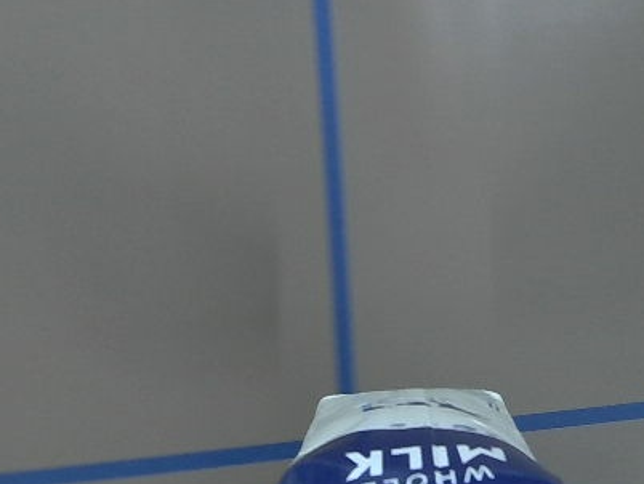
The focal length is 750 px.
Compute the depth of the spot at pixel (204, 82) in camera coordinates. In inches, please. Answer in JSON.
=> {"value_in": 17.2}
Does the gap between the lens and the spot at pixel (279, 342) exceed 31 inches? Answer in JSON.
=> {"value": false}
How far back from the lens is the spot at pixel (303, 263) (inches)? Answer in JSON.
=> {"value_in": 17.1}
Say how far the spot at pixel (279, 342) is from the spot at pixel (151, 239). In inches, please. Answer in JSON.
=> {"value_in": 3.7}
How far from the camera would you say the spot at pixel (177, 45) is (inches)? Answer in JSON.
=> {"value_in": 17.2}
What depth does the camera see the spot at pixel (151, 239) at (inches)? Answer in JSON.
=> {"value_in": 17.0}
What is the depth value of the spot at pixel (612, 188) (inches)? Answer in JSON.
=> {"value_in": 17.3}
